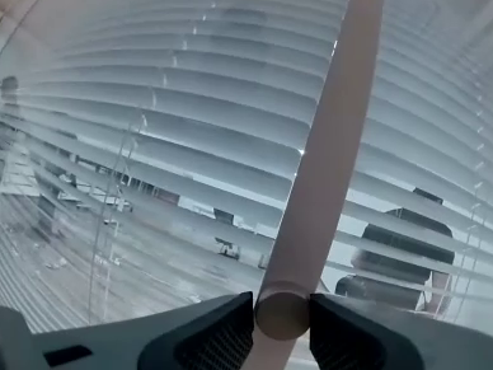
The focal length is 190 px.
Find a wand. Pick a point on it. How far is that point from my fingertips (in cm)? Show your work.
Where the fingertips would meet: at (264, 287), depth ≈ 10.7 cm
Wand: at (313, 177), depth ≈ 12.4 cm
Ahead = object depth - fingertip depth = 12.4 - 10.7 = 1.7 cm
Right of the fingertips ≈ 3.1 cm
Down from the fingertips ≈ -6.6 cm
Total distance = √(ahead² + right² + down²) = √(1.7² + 3.1² + (-6.6)²) = 7.5 cm
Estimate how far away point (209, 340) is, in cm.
6.5
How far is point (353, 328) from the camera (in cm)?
6.7
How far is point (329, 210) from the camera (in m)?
0.123
